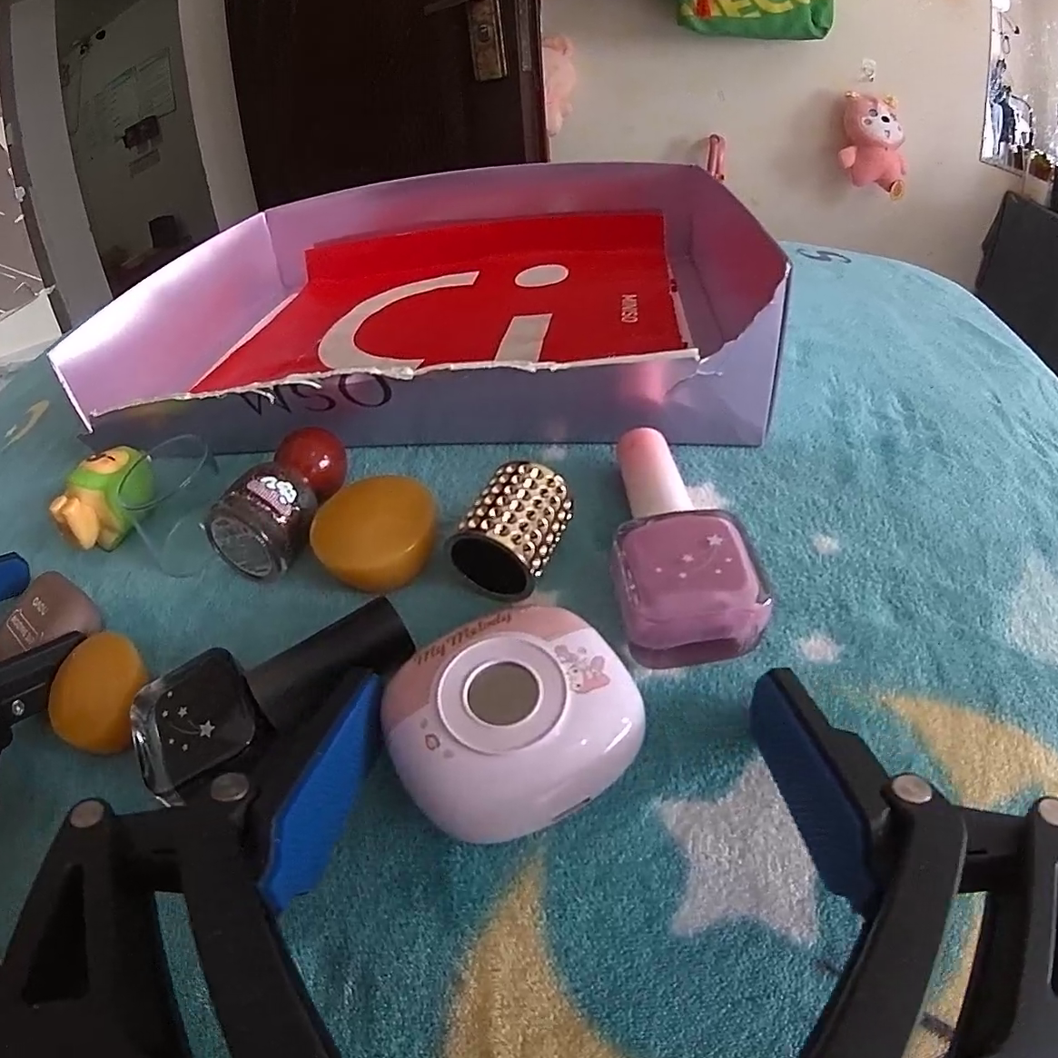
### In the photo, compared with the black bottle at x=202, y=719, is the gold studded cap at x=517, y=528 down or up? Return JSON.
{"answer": "up"}

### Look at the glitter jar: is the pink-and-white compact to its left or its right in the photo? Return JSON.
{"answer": "right"}

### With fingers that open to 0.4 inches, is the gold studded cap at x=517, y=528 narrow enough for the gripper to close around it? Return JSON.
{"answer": false}

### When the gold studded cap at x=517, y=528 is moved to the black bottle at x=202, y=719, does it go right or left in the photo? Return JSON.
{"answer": "left"}

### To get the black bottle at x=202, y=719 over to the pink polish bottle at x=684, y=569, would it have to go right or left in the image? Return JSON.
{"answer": "right"}

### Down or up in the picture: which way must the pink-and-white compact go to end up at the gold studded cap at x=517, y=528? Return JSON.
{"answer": "up"}

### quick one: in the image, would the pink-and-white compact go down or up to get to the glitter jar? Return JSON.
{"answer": "up"}

